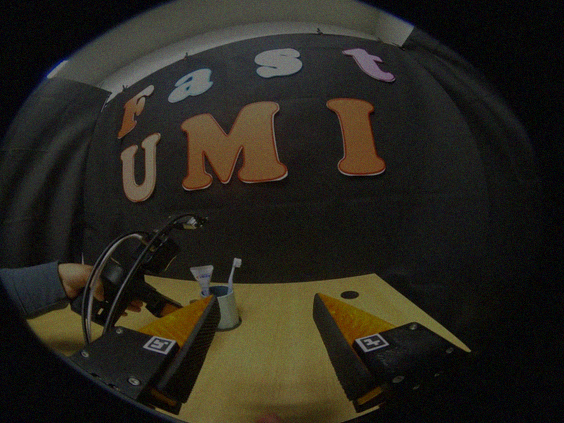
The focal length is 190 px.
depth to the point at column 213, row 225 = 0.58m
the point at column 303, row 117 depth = 0.51m
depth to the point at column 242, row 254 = 0.58m
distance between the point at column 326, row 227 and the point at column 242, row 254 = 0.28m
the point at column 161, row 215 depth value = 0.60m
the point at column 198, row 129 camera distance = 0.55m
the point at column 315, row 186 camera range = 0.53m
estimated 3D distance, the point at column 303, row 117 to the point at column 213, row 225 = 0.48m
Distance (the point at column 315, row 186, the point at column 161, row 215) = 0.55m
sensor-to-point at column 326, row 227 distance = 0.54m
